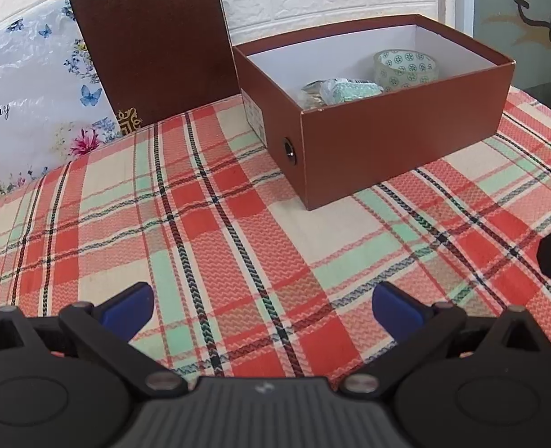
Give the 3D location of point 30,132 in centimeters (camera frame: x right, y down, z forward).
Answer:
(-37.7, -13.6, 40.2)

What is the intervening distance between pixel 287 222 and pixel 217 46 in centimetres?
31.7

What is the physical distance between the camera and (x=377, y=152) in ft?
0.93

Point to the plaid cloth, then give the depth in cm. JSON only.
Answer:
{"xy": [226, 239], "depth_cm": 29.5}

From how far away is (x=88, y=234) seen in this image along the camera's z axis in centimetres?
32.4

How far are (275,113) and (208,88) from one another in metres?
0.25

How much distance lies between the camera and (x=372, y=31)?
0.38 metres

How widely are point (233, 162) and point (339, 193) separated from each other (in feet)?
0.43

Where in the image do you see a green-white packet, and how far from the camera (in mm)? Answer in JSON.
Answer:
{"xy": [338, 91], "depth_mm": 306}

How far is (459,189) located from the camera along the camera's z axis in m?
0.30

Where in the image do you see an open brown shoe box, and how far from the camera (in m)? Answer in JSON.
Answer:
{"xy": [400, 140], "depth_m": 0.282}

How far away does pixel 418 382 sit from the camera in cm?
5.9

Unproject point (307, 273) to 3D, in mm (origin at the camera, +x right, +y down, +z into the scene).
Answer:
(25, 38, 256)

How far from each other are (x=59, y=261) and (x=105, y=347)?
295 millimetres

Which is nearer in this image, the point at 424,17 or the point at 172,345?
the point at 172,345

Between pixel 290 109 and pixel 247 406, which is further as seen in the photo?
pixel 290 109

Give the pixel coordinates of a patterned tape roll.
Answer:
(404, 67)

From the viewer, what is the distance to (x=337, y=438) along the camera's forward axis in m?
0.05

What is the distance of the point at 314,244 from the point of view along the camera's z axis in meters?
0.28

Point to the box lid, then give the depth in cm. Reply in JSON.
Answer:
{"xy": [154, 46], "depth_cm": 41.0}

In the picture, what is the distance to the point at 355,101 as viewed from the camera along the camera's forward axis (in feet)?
0.76

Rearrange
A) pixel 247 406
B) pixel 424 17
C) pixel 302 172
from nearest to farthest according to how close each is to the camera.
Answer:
pixel 247 406
pixel 302 172
pixel 424 17
